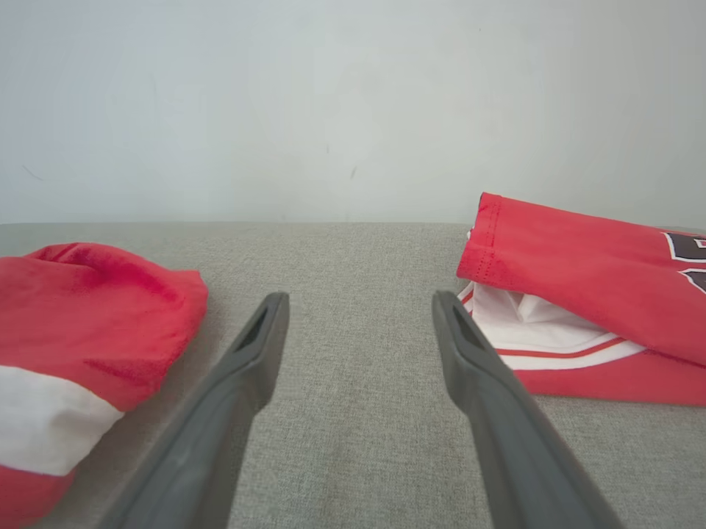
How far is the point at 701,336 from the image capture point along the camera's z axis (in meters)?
0.18

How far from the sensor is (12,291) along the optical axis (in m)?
0.22

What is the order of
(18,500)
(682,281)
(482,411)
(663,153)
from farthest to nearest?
1. (663,153)
2. (682,281)
3. (18,500)
4. (482,411)

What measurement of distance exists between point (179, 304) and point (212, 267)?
0.09 meters

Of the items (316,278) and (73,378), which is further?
(316,278)

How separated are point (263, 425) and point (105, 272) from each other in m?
0.16

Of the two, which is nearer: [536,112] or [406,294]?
[406,294]

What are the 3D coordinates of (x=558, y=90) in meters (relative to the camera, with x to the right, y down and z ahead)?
(0.232, -0.197, 0.389)

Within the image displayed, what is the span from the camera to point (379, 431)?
6.97 inches

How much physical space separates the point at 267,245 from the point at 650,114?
0.45 metres

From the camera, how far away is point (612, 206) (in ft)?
1.47

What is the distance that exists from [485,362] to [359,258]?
232 mm

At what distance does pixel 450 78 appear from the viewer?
15.89 inches

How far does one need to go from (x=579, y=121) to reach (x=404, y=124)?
0.673ft

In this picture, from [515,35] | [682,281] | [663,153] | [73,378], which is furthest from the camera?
[663,153]

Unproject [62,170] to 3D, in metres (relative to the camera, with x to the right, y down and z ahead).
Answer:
(-0.463, -0.151, 0.580)

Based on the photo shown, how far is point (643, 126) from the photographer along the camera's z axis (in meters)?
0.39

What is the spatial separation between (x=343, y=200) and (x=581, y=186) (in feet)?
1.04

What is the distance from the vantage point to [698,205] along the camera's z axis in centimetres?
42.6

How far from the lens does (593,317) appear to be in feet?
0.62

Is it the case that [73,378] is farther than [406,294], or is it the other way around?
[406,294]

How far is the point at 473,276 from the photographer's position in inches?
8.13

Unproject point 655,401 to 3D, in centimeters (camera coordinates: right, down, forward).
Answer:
(15.6, 7.1, 17.4)
